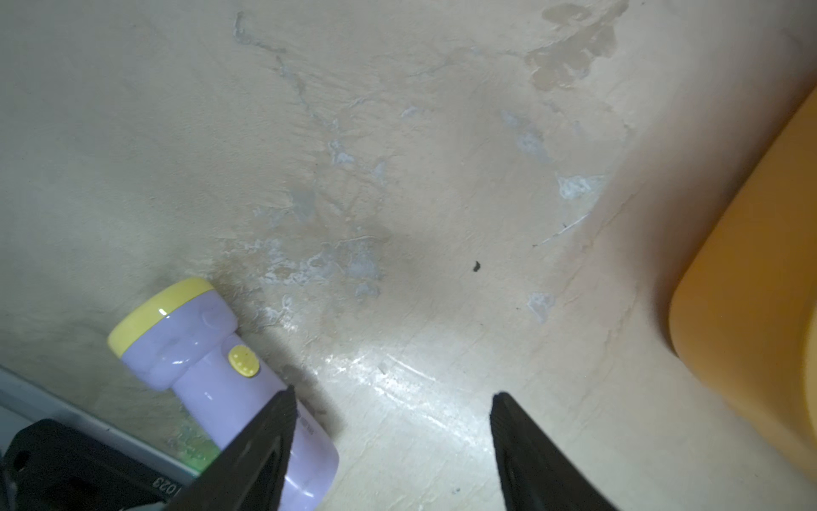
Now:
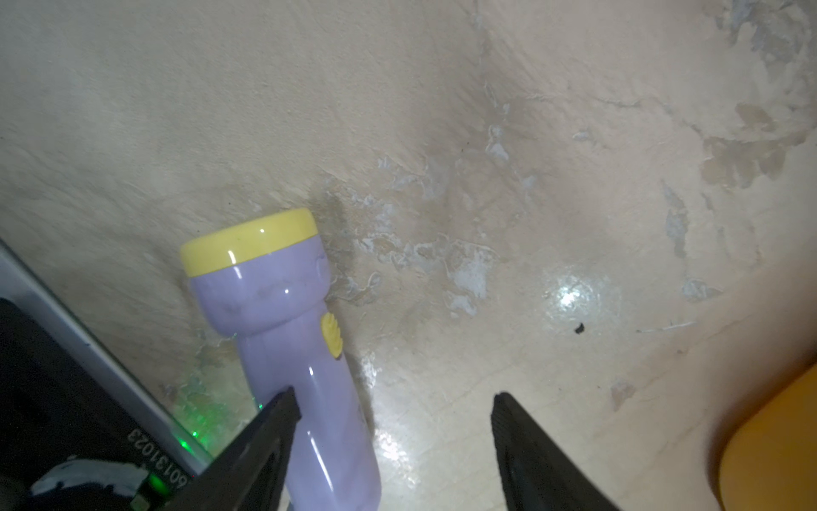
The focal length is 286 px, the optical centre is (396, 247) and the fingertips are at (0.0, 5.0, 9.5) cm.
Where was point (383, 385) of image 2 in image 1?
[327, 379]
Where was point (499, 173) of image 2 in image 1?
[352, 175]
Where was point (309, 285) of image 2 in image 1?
[197, 333]
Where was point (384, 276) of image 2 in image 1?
[293, 295]
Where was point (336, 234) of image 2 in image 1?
[244, 280]
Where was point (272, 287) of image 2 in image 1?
[165, 346]
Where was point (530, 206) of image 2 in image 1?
[388, 188]
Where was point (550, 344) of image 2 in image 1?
[455, 290]
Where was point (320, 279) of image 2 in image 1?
[208, 325]
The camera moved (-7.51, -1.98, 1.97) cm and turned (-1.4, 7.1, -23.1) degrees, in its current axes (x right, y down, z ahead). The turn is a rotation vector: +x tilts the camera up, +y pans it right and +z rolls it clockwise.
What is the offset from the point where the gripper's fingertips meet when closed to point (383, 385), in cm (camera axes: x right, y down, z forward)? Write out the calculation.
Match in image 1: (327, 379)
Lens distortion: small
With the camera's turn undone = (327, 379) rotated by (1.4, -7.1, 23.1) degrees = (242, 331)
Disparity in x = 242 - 383 = -141 px
Pixels from centre = 242 - 396 = -154 px
Depth = (focal length · move right - pixels from centre · move ahead) / disparity = (286 · (-7.51) - (-154) · 1.97) / (-141) = (-2147.86 - (-303.38)) / (-141) = -1844.48 / (-141) = 13.1 cm
Right of the camera ≈ -0.6 cm
Down from the camera ≈ 5.9 cm
Offset = (right, down, depth) - fingertips = (-0.6, 5.9, 13.1) - (0.0, 5.0, 9.5) = (-0.6, 0.9, 3.6) cm
Between the fingers? no
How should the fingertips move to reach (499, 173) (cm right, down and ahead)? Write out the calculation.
Match in image 1: (352, 175)
Lens distortion: small
With the camera's turn undone = (352, 175) rotated by (1.4, -7.1, 23.1) degrees = (350, 147)
Disparity in x = 350 - 499 = -149 px
Pixels from centre = 350 - 396 = -46 px
Depth = (focal length · move right - pixels from centre · move ahead) / disparity = (286 · (-7.51) - (-46) · 1.97) / (-149) = (-2147.86 - (-90.62)) / (-149) = -2057.24 / (-149) = 13.8 cm
Right of the camera ≈ 5.0 cm
Down from the camera ≈ -3.3 cm
Offset = (right, down, depth) - fingertips = (5.0, -3.3, 13.8) - (0.0, 5.0, 9.5) = (5.0, -8.3, 4.3) cm
Between the fingers? no
